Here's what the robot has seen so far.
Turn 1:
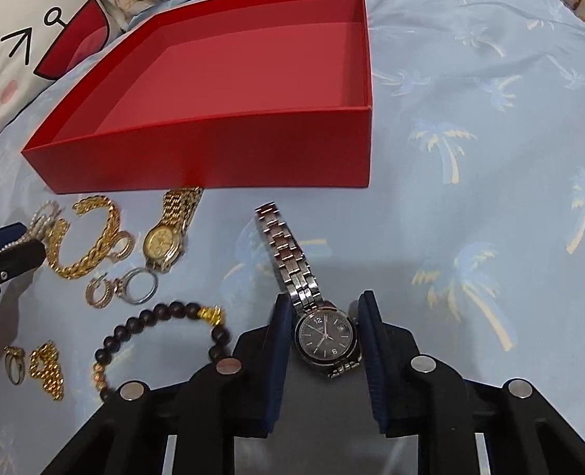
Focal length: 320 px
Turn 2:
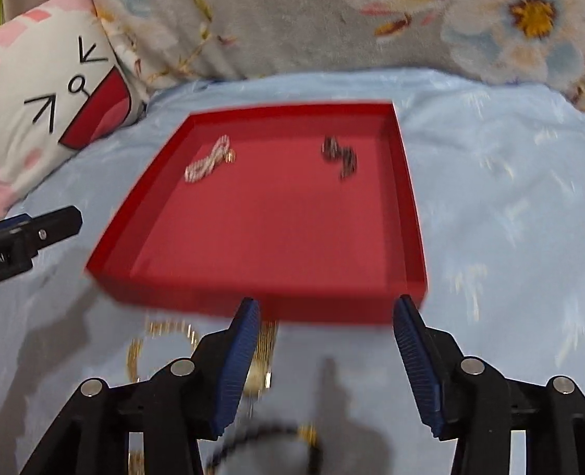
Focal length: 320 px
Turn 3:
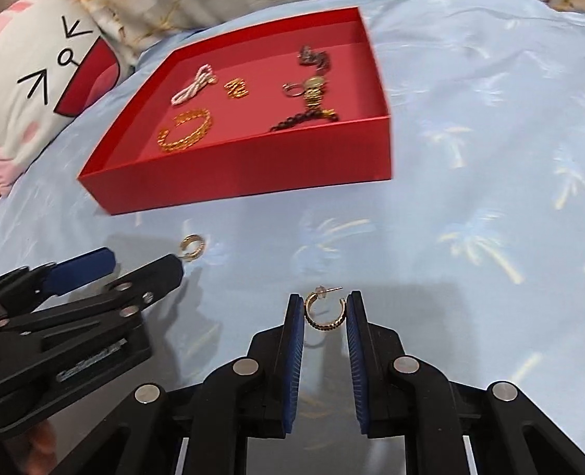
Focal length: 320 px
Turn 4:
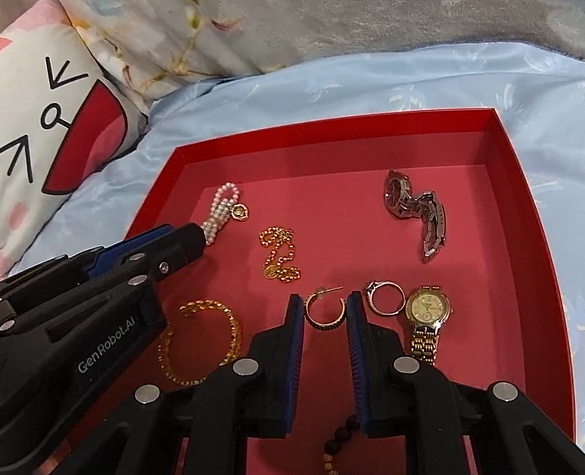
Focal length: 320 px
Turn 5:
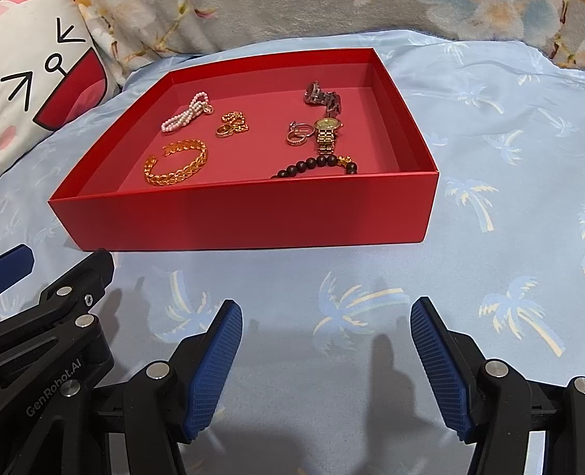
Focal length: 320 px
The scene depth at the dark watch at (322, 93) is 30cm.
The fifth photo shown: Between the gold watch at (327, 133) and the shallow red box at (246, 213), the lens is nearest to the shallow red box.
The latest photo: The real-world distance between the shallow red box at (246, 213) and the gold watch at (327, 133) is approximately 12cm.
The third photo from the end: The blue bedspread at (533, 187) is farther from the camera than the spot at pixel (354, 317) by 7cm.
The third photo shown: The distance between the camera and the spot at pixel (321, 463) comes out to 12cm.
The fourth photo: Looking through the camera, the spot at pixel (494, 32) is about 22cm away.
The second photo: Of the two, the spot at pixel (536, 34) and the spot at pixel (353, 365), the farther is the spot at pixel (536, 34).
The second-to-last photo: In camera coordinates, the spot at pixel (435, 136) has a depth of 19cm.
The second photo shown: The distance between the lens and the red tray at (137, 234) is 28cm.
